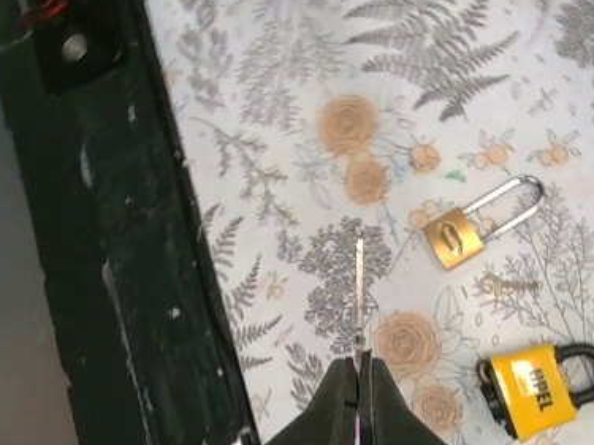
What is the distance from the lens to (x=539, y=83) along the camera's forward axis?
0.371 m

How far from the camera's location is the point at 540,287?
347 millimetres

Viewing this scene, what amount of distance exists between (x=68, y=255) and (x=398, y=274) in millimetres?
242

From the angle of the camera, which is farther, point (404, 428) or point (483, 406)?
point (483, 406)

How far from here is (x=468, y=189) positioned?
0.373m

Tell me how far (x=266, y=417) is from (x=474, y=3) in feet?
0.956

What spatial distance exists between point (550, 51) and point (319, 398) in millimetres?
330

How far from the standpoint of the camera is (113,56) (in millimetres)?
482

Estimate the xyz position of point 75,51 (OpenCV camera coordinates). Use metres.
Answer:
(-0.161, -0.124, 0.492)

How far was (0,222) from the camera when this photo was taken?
496 mm

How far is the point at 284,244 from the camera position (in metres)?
0.409

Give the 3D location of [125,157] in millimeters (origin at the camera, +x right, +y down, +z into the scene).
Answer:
(-121, -45, 468)

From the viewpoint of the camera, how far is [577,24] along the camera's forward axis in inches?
14.55

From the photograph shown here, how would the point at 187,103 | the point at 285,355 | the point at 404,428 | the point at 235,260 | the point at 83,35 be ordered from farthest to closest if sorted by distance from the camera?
the point at 83,35, the point at 187,103, the point at 235,260, the point at 285,355, the point at 404,428

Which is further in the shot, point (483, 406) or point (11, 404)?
point (11, 404)

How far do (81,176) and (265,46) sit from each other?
0.164m

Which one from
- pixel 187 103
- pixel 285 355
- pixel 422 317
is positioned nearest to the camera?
pixel 422 317

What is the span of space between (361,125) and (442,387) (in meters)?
0.172

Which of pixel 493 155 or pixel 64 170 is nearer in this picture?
pixel 493 155

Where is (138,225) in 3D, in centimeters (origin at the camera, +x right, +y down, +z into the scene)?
(-11.0, 0.3, 45.3)

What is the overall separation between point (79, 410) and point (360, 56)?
1.011 feet

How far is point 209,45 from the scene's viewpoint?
1.503 feet

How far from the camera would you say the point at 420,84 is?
1.304ft
